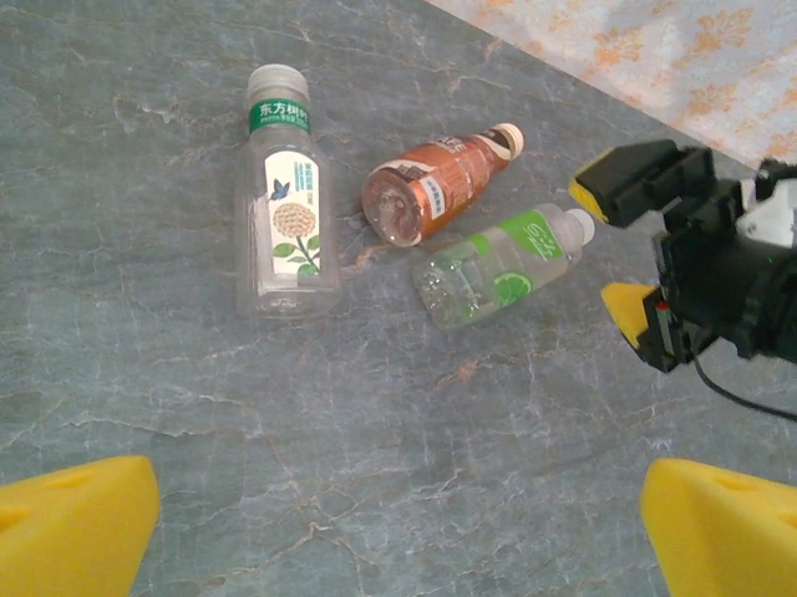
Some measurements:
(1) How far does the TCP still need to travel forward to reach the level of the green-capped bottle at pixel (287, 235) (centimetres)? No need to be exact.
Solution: ~19 centimetres
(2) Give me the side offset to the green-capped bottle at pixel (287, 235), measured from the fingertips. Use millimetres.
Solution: 63 millimetres left
